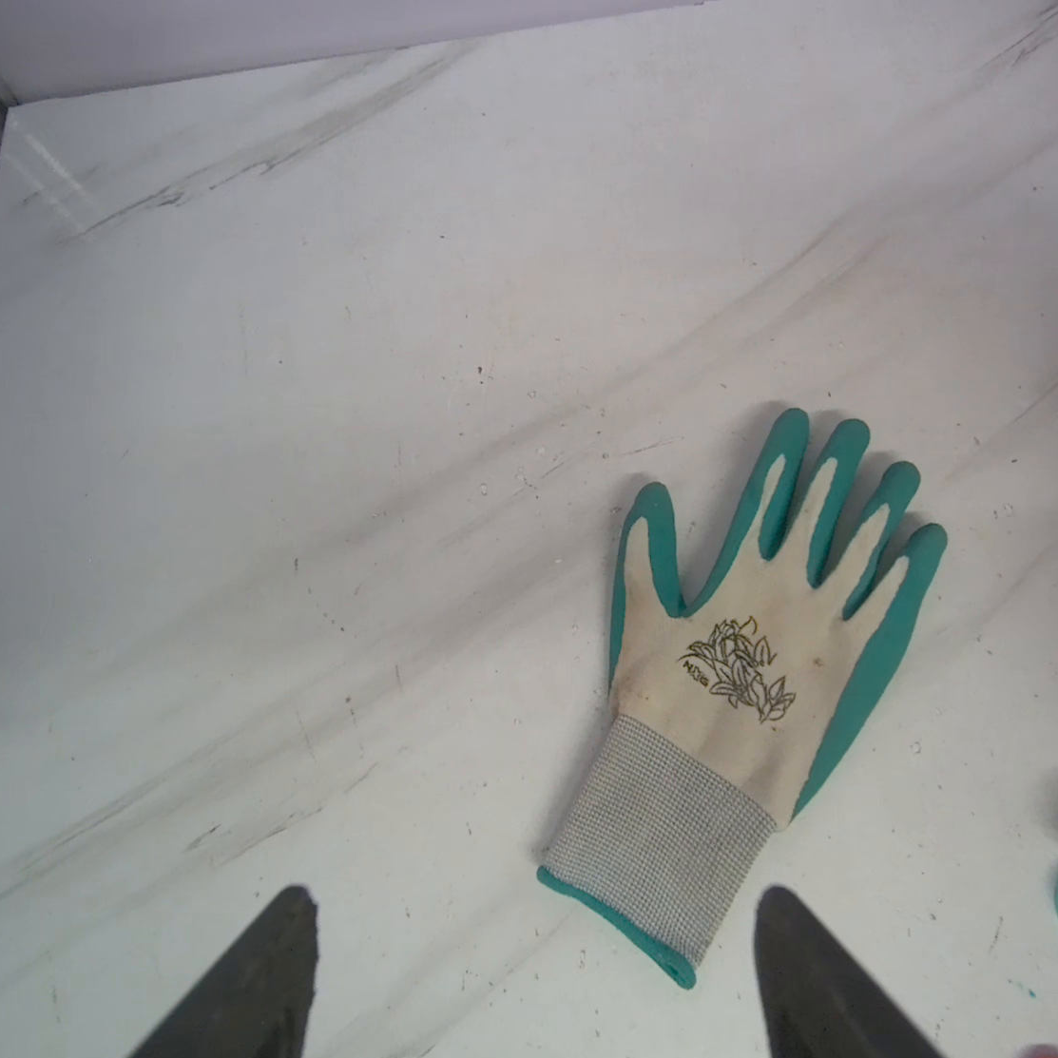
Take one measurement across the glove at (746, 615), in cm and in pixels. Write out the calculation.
True size: about 22.3 cm
Opposite edges: (568, 894), (866, 428)
Size in pixels = sqrt((866 - 568)^2 + (894 - 428)^2) = 553 px
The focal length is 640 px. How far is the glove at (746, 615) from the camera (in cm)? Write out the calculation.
Depth = focal length * true size / size in pixels = 640 * 22.3 / 553 = 25.8 cm
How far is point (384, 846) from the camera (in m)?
0.27
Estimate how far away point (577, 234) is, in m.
0.35
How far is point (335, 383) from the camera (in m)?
0.34
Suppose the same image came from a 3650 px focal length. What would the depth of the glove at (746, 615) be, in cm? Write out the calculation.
Depth = focal length * true size / size in pixels = 3650 * 22.3 / 553 = 147.2 cm
